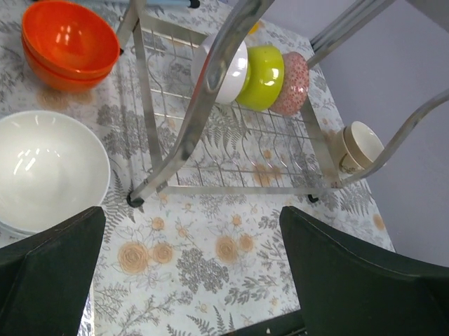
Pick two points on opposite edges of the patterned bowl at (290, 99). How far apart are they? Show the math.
True span: about 10.4 cm
Edge pixels: (285, 114), (300, 55)
Span in pixels = sqrt((300 - 285)^2 + (114 - 55)^2) = 61 px
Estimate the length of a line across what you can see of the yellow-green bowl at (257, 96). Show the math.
True span: about 10.6 cm
Edge pixels: (255, 110), (270, 45)
Span in pixels = sqrt((270 - 255)^2 + (110 - 45)^2) = 67 px
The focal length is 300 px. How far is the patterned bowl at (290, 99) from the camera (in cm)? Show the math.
Distance = focal length * true span / span in pixels = 300 * 10.4 / 61 = 51.1 cm
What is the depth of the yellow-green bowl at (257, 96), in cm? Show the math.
Distance = focal length * true span / span in pixels = 300 * 10.6 / 67 = 47.5 cm
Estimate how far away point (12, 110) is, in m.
0.370
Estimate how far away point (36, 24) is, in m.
0.357
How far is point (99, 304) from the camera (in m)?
0.335
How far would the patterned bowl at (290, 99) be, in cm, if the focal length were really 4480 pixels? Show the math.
Distance = focal length * true span / span in pixels = 4480 * 10.4 / 61 = 763.8 cm
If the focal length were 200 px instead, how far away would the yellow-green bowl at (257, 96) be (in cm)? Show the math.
Distance = focal length * true span / span in pixels = 200 * 10.6 / 67 = 31.6 cm
